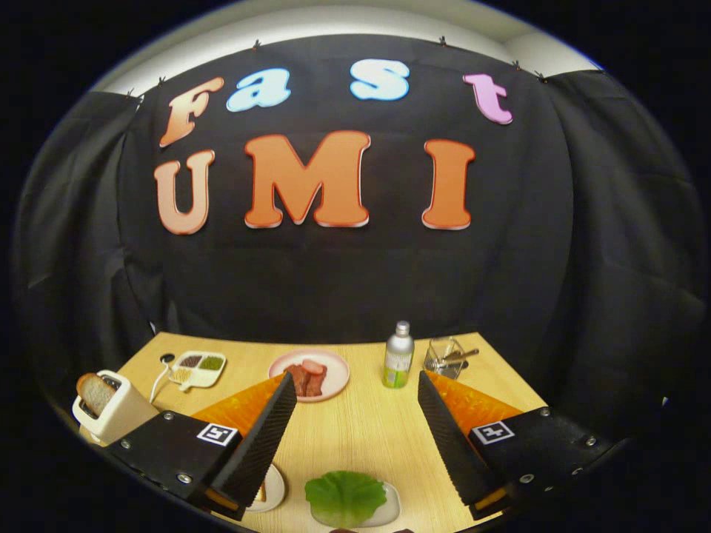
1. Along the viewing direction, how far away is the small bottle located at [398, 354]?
43.8 centimetres
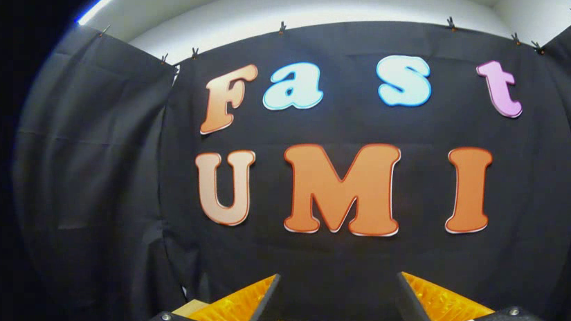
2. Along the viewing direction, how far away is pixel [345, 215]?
63.6 centimetres
